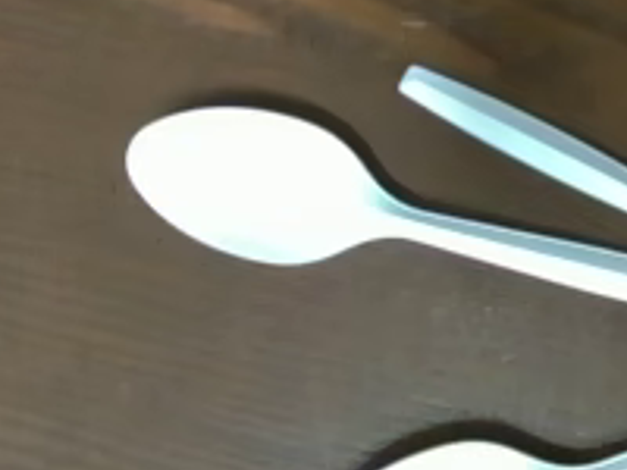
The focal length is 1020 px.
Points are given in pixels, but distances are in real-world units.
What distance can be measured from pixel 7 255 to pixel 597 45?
0.17 meters

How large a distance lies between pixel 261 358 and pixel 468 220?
6.4 cm

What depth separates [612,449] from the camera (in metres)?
0.25

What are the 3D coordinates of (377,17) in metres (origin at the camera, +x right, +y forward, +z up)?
(0.018, 0.271, 0.058)

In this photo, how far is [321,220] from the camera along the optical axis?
0.865 feet

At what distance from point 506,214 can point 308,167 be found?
0.05 m

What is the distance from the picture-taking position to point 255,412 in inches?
10.65

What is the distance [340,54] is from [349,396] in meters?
0.09

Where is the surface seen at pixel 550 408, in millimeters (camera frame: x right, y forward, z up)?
(60, 252, -44)

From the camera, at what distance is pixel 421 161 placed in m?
0.27

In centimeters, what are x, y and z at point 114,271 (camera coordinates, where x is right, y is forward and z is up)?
(-5.0, 28.3, -0.9)

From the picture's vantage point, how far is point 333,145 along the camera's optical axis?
0.861 feet

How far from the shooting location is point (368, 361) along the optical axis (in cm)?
26.4

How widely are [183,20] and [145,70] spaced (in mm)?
17

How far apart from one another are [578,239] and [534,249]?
1.2cm

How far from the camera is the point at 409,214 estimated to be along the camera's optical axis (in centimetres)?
26.1

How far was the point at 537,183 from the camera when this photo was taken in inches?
10.12

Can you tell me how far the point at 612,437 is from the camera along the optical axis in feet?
0.81
